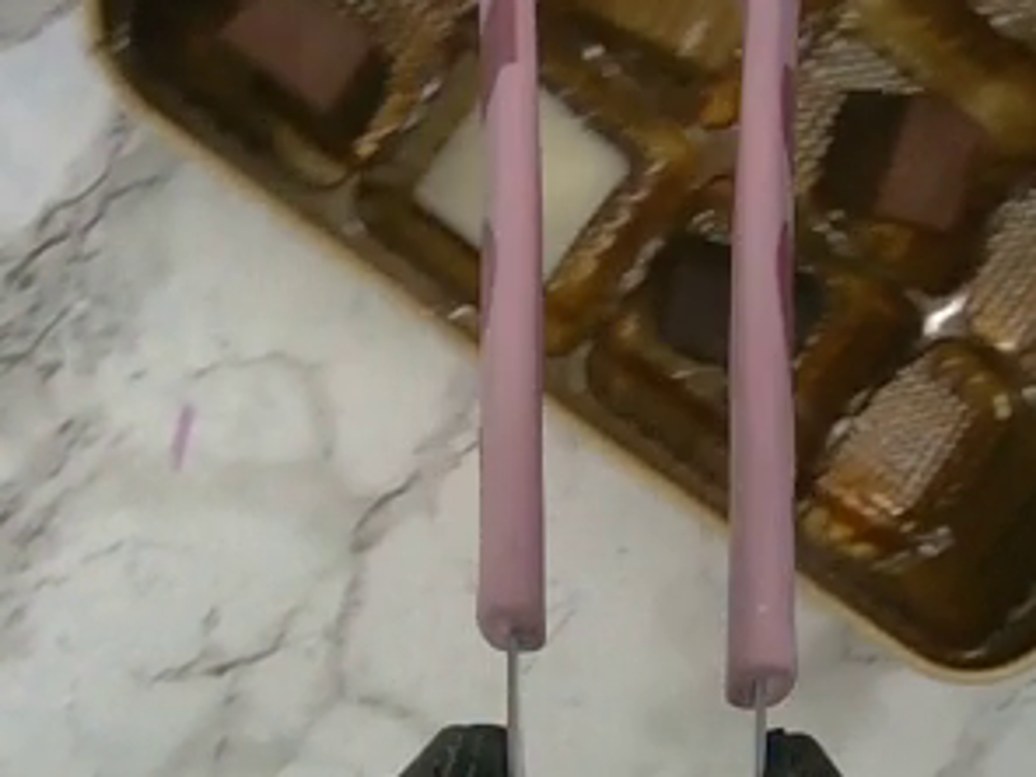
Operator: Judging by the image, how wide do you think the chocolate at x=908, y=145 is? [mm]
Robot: Roughly 23 millimetres.
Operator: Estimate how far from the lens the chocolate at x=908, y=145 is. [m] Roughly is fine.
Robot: Roughly 0.24 metres.
